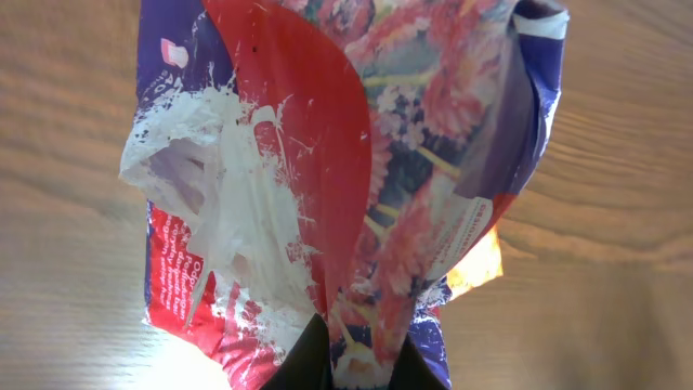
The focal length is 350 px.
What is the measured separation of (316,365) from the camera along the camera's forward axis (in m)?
0.063

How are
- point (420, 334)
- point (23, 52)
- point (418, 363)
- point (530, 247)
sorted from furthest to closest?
point (530, 247) → point (23, 52) → point (420, 334) → point (418, 363)

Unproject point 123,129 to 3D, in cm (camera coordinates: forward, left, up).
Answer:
(17.2, 11.1, 3.3)

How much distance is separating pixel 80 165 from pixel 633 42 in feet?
1.246

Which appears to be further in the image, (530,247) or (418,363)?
(530,247)

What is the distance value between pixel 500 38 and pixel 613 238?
11.87 inches

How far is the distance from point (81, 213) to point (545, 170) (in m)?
0.293

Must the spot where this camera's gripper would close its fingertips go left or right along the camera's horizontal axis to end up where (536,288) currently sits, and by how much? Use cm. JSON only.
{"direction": "right", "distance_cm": 14.8}

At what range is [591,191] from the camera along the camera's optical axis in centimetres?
27.9

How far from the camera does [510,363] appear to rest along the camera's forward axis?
0.277 metres

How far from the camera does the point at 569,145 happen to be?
0.264m

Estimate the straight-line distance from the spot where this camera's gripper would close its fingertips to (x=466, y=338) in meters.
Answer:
0.200

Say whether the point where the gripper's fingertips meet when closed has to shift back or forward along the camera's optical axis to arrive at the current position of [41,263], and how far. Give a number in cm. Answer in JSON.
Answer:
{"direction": "forward", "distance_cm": 7.4}

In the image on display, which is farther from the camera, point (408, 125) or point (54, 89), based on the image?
point (54, 89)

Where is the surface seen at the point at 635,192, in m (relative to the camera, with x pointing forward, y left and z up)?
(0.295, -0.242, 0.003)

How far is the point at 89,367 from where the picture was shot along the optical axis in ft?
0.599

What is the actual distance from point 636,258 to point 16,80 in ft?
1.454

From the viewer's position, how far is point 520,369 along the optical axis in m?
0.282

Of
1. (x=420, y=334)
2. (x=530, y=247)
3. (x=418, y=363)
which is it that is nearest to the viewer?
(x=418, y=363)

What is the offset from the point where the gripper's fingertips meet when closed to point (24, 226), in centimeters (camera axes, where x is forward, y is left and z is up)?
(7.0, 15.3, 1.9)

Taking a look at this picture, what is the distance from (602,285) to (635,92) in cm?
16.1

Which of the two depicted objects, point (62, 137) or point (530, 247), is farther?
point (530, 247)

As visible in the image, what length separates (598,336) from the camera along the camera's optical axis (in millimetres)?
306

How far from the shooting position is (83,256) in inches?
6.88

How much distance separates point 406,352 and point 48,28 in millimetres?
202

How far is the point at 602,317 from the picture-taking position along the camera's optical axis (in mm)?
304

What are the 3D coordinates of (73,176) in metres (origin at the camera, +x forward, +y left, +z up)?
(0.168, 0.134, 0.010)
